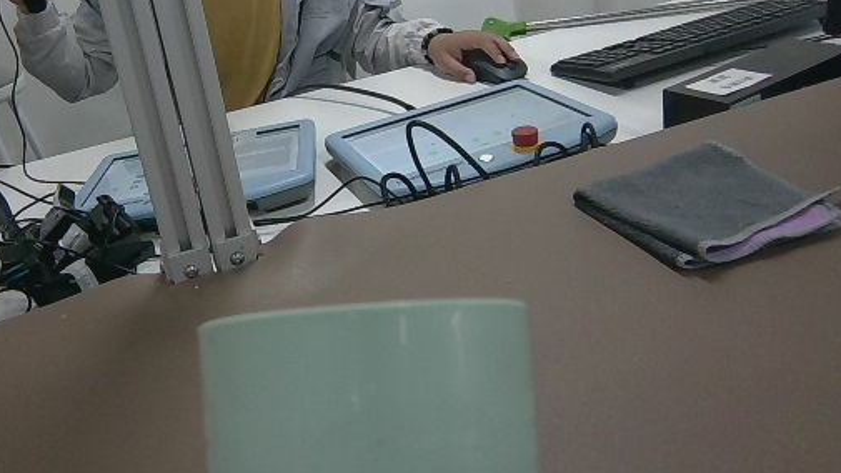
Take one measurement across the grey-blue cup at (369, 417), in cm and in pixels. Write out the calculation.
True size: about 5.7 cm
Opposite edges: (206, 423), (534, 412)
Apparent size = sqrt((534 - 206)^2 + (423 - 412)^2) = 328 px
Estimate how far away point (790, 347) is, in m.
0.388
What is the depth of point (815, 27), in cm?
117.2
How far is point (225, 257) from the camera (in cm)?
54.5
